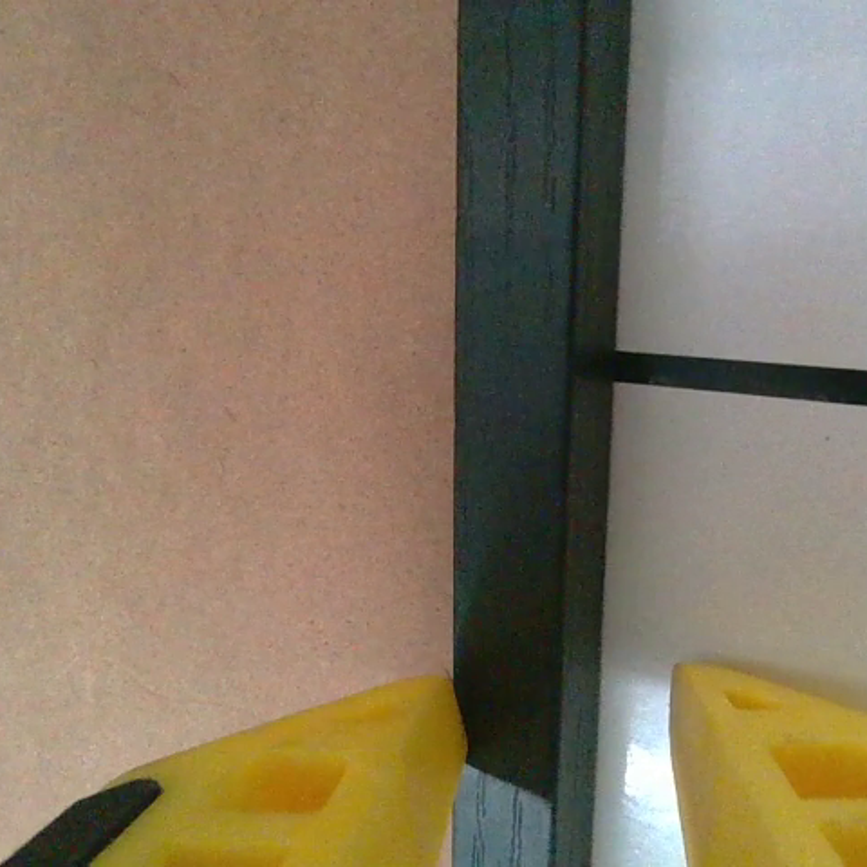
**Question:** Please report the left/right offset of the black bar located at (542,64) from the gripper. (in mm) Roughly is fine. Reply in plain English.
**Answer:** About 2mm left, I think.

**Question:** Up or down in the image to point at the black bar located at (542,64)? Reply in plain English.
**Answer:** Up, in the image.

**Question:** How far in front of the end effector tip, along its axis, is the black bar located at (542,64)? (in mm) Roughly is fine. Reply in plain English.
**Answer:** Still 16mm.

